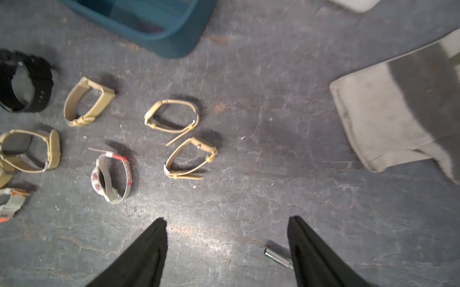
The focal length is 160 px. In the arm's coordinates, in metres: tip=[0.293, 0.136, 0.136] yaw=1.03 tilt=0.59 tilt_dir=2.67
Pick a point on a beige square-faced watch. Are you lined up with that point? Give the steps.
Beige square-faced watch: pixel (85, 84)
Going straight down, the gripper lands at: (232, 190)
Gap right in the image ~ -0.216 m
Gap up in the image ~ 0.142 m
Image right, in the arm's axes = (cos(yaw), sin(yaw)) = (cos(1.03), sin(1.03)) = (0.515, 0.857)
Image up, in the arm's axes = (-sin(yaw), cos(yaw)) = (-0.857, 0.515)
Move = gap right * image right + gap up * image up = -0.216 * (0.515, 0.857) + 0.142 * (-0.857, 0.515) = (-0.233, -0.112) m
New position = tip + move = (0.293, 0.136) + (-0.233, -0.112) = (0.060, 0.024) m
Distance to move = sqrt((-0.233)**2 + (-0.112)**2) = 0.259 m
Lined up (within 0.02 m)? 0.259 >= 0.02, so no
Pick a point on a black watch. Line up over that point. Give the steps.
Black watch: pixel (37, 66)
Going straight down, the gripper lands at: (232, 190)
Gap right in the image ~ -0.279 m
Gap up in the image ~ 0.163 m
Image right, in the arm's axes = (cos(yaw), sin(yaw)) = (cos(1.03), sin(1.03)) = (0.515, 0.857)
Image up, in the arm's axes = (-sin(yaw), cos(yaw)) = (-0.857, 0.515)
Move = gap right * image right + gap up * image up = -0.279 * (0.515, 0.857) + 0.163 * (-0.857, 0.515) = (-0.283, -0.155) m
New position = tip + move = (0.293, 0.136) + (-0.283, -0.155) = (0.010, -0.019) m
Distance to move = sqrt((-0.283)**2 + (-0.155)**2) = 0.323 m
Already lined up (within 0.02 m)? 0.323 >= 0.02, so no
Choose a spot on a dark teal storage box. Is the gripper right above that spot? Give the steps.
Dark teal storage box: pixel (163, 25)
Going straight down, the gripper lands at: (232, 190)
Gap right in the image ~ -0.108 m
Gap up in the image ~ 0.236 m
Image right, in the arm's axes = (cos(yaw), sin(yaw)) = (cos(1.03), sin(1.03)) = (0.515, 0.857)
Image up, in the arm's axes = (-sin(yaw), cos(yaw)) = (-0.857, 0.515)
Move = gap right * image right + gap up * image up = -0.108 * (0.515, 0.857) + 0.236 * (-0.857, 0.515) = (-0.258, 0.029) m
New position = tip + move = (0.293, 0.136) + (-0.258, 0.029) = (0.035, 0.165) m
Distance to move = sqrt((-0.258)**2 + 0.029**2) = 0.260 m
Lined up (within 0.02 m)? 0.260 >= 0.02, so no
